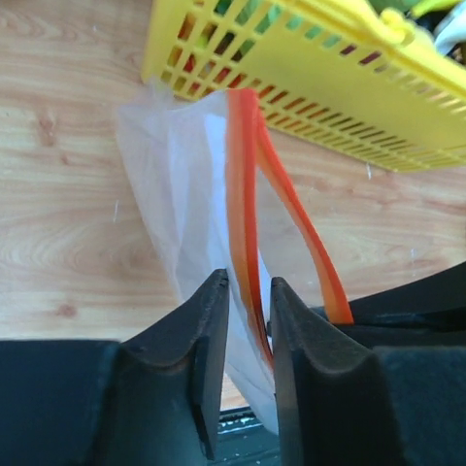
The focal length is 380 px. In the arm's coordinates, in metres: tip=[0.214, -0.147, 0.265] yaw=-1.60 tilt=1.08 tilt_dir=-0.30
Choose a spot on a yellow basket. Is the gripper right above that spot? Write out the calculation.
Yellow basket: pixel (349, 80)
Where the gripper would land: (132, 283)
Offset right in the image ≈ 0.129 m
Offset up in the image ≈ 0.167 m
Image right, in the arm's axes = (cos(yaw), sin(yaw)) = (cos(-1.60), sin(-1.60)) = (-0.029, -1.000)
Image up, in the arm's axes = (-sin(yaw), cos(yaw)) = (1.000, -0.029)
Move = offset right × image right + offset up × image up = 0.129 × (-0.029, -1.000) + 0.167 × (1.000, -0.029) = (0.163, -0.134) m
Target = tip + move = (0.214, -0.147) + (0.163, -0.134) = (0.377, -0.281) m
Distance to move = √(0.163² + (-0.134)²) = 0.211 m
Lined up (within 0.02 m)? 0.211 ≥ 0.02, so no
